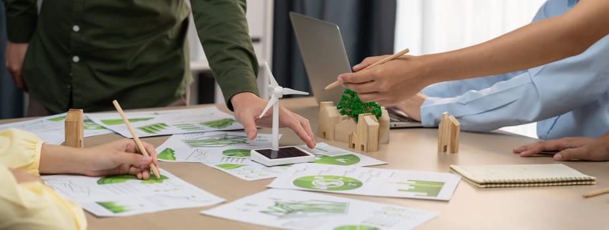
[request] Not the length, the width: how wide is the white wind turbine model at pixel (275, 150)? In m, please.
[reply] Approx. 0.09m
[request] Okay, and how long is the white wind turbine model at pixel (275, 150)? In m, please.
[reply] Approx. 0.15m
[request] Whats the length of the white paper document at pixel (368, 181)
In m, please.
[reply] Approx. 0.25m
[request] Quick one: the silver laptop or the spiral notebook, which is farther out from the camera?
[reply] The silver laptop
[request] how far away is the white wind turbine model at pixel (275, 150) from the wooden pencil at pixel (371, 66)
In m, please.
[reply] Approx. 0.20m
